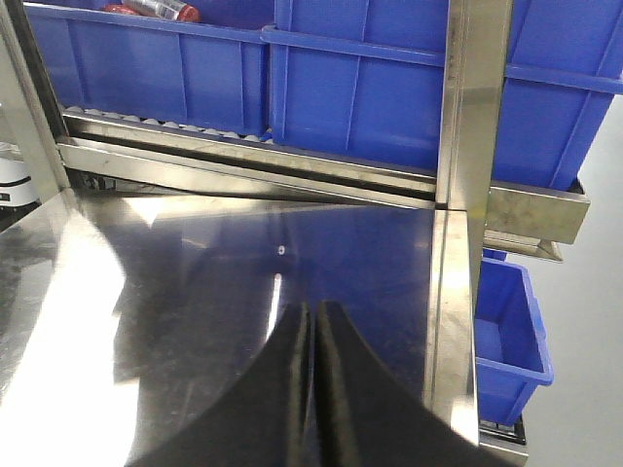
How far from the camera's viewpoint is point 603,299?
1622mm

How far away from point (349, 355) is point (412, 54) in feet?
1.935

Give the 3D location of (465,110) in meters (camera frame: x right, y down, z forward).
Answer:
(0.179, -0.123, 0.556)

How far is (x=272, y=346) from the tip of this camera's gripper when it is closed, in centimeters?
2.9

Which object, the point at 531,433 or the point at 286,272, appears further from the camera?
the point at 531,433

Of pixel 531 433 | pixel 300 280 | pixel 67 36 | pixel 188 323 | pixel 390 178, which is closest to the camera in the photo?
pixel 188 323

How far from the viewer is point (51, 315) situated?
0.492 meters

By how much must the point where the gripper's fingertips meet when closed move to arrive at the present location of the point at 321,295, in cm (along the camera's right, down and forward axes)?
(1.2, 5.2, 37.8)

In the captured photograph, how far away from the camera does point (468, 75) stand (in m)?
0.535

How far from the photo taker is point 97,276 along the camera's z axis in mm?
546

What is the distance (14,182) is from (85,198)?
208 mm

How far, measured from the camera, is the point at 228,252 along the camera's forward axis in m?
0.576

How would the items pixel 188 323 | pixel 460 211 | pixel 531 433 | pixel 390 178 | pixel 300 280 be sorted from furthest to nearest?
pixel 531 433 → pixel 390 178 → pixel 460 211 → pixel 300 280 → pixel 188 323

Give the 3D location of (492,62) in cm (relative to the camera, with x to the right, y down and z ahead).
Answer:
(19.6, -16.6, 52.1)

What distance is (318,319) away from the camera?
4.13 inches

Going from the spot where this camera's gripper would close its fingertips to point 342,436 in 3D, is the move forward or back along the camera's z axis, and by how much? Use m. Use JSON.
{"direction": "back", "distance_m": 0.054}

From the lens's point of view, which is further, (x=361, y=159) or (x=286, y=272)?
(x=361, y=159)

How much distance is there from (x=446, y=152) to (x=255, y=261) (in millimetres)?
268

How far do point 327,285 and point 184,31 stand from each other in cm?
45.1

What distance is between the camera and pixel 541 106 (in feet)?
2.043

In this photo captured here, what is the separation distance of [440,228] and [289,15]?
0.344 m

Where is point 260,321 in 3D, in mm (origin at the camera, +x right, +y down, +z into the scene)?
(-49, 102, 468)

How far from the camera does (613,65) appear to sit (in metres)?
0.580

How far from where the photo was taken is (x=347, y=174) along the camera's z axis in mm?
697

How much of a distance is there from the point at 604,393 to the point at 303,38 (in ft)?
4.160

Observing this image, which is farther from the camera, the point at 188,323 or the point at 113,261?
the point at 113,261

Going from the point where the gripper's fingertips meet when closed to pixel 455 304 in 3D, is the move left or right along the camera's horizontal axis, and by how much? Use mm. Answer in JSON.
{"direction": "right", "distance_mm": 142}
